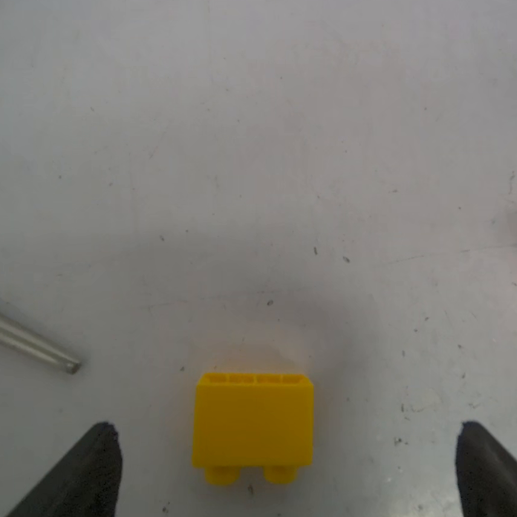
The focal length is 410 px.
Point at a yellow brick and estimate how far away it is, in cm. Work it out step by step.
Position in the image: (252, 424)
Edges: (193, 427), (313, 431)
Size in pixels = √((313 - 193)² + (431 - 427)²) = 120 px
Real size ≈ 3.1 cm
Depth = focal length · real size / size in pixels = 410 · 3.1 / 120 = 10.6 cm
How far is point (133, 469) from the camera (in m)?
0.11
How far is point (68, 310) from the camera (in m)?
0.12
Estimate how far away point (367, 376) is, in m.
0.12
